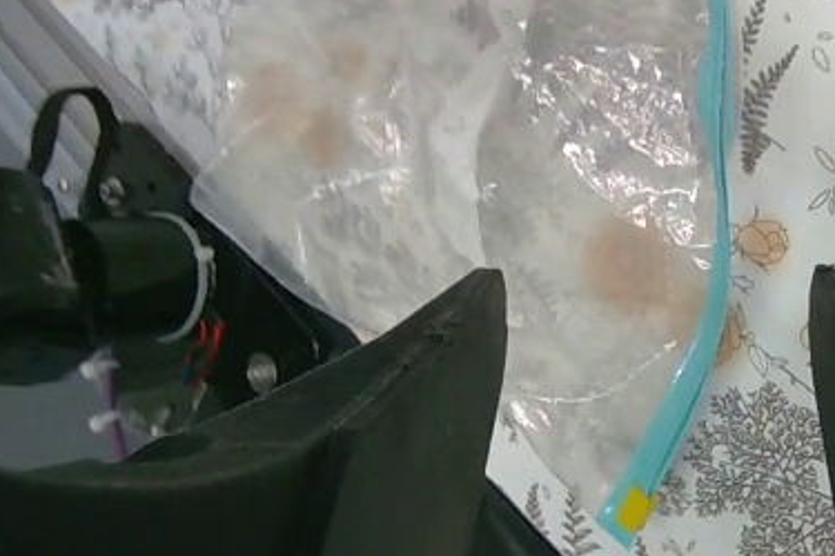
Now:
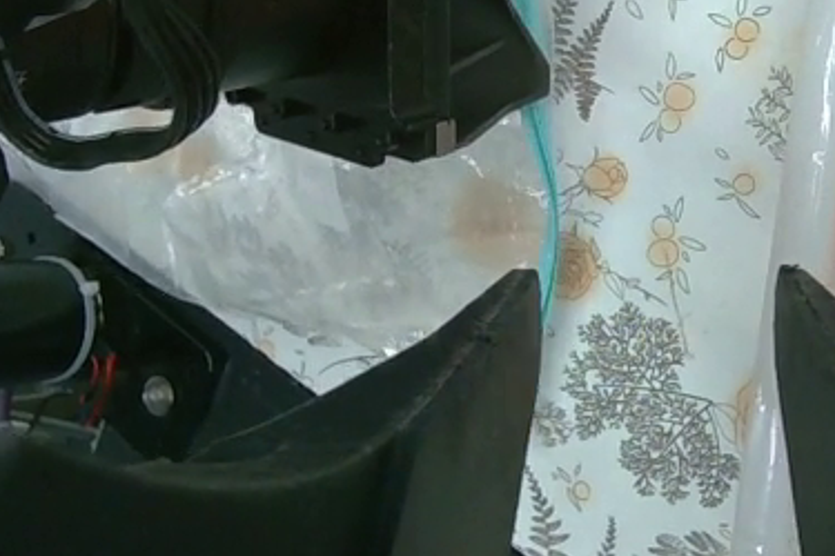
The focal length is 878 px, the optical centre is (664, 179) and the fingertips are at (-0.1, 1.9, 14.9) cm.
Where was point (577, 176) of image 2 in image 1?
[732, 235]
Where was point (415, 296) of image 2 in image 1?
[536, 328]
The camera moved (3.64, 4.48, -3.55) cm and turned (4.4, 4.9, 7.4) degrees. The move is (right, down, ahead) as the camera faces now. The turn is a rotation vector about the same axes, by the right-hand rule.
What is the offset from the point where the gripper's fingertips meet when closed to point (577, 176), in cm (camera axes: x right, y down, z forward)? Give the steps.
Same point in image 1: (732, 235)
Lens distortion: small
Without the rotation = (732, 235) rotated by (-4.4, -4.9, -7.4) degrees = (668, 298)
Disparity in y = 298 - 176 = 122 px
Pixels from centre = 298 - 179 = 119 px
Depth = (focal length * move down - pixels from centre * move ahead) / disparity = (878 * 4.48 - 119 * (-3.55)) / 122 = (3933.44 - (-422.45)) / 122 = 4355.89 / 122 = 35.7 cm
Right of the camera = (x - centre x) * depth / focal length = (577 - 664) * 35.7 / 878 = -3.5 cm
Down from the camera = (y - centre y) * depth / focal length = (176 - 179) * 35.7 / 878 = -0.1 cm
Offset = (right, down, depth) - fingertips = (-3.5, -0.1, 35.7) - (-0.1, 1.9, 14.9) = (-3.4, -2.0, 20.8) cm
If I closed now, would that point be between the fingertips? no
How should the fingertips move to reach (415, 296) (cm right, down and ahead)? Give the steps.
Same point in image 1: (536, 328)
Lens distortion: small
Without the rotation = (536, 328) rotated by (-4.4, -4.9, -7.4) degrees = (481, 422)
Disparity in y = 422 - 296 = 126 px
Pixels from centre = 422 - 179 = 243 px
Depth = (focal length * move down - pixels from centre * move ahead) / disparity = (878 * 4.48 - 243 * (-3.55)) / 126 = (3933.44 - (-862.65)) / 126 = 4796.09 / 126 = 38.1 cm
Right of the camera = (x - centre x) * depth / focal length = (415 - 664) * 38.1 / 878 = -10.8 cm
Down from the camera = (y - centre y) * depth / focal length = (296 - 179) * 38.1 / 878 = 5.1 cm
Offset = (right, down, depth) - fingertips = (-10.8, 5.1, 38.1) - (-0.1, 1.9, 14.9) = (-10.7, 3.2, 23.2) cm
If I closed now, would that point be between the fingertips? no
